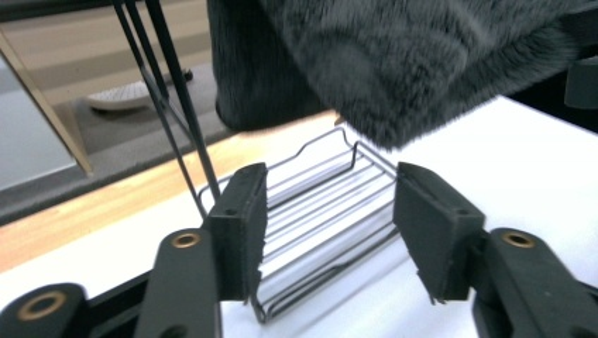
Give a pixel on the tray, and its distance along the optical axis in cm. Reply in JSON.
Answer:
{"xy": [332, 188], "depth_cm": 37.6}

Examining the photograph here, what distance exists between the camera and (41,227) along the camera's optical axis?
1.174ft

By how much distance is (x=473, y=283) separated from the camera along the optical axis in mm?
69

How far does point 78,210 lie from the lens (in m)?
0.376

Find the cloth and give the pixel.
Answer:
(381,64)

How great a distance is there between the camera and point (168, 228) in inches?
13.28

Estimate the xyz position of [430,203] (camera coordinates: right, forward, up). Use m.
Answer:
(0.034, 0.078, -0.009)

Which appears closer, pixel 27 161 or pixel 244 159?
pixel 244 159

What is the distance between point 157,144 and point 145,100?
1.019 ft

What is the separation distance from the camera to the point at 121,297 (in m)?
0.062

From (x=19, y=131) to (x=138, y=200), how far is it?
1063 millimetres

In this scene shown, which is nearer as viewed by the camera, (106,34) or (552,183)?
(552,183)

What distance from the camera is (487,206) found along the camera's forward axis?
0.352 meters

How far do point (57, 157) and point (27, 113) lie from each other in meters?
0.198

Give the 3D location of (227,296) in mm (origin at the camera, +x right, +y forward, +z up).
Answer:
(-18, 77, -32)

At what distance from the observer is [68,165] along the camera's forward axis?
1.234m

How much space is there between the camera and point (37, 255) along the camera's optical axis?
32.8cm

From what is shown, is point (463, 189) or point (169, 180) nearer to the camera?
point (463, 189)

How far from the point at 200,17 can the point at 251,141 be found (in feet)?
3.408
